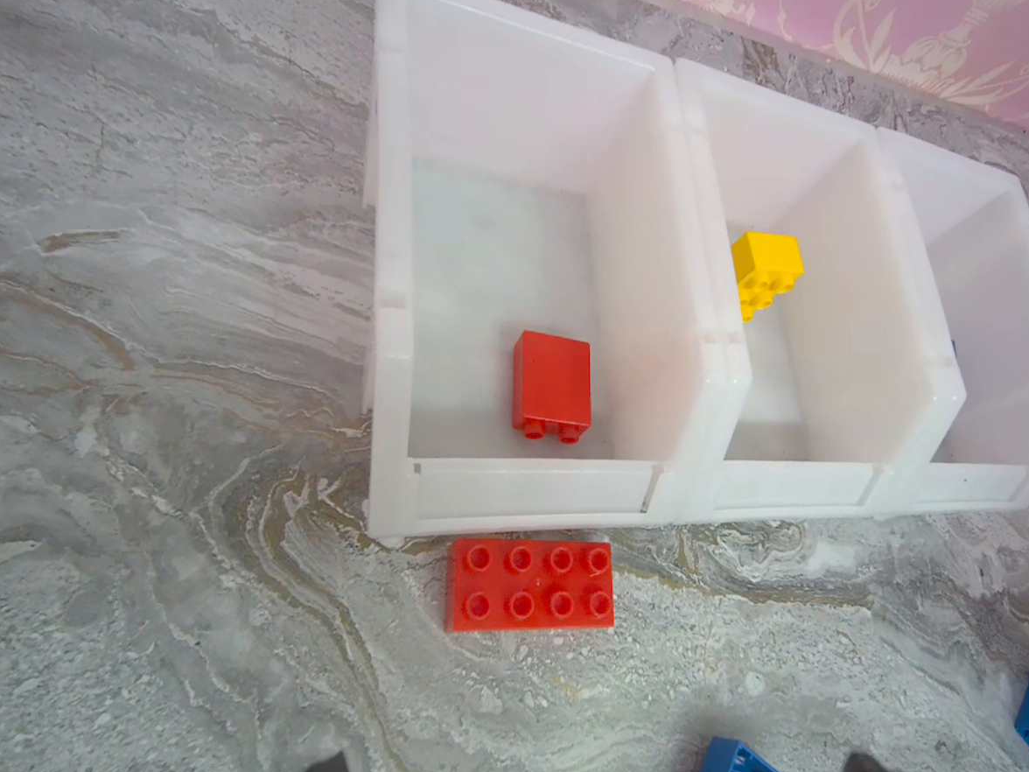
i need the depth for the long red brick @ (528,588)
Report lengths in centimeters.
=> about 22.7 cm
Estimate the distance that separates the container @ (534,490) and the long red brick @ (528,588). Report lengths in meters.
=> about 0.038 m
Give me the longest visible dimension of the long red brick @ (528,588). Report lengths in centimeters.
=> about 6.5 cm
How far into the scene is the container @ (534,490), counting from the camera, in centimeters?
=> about 21.6 cm
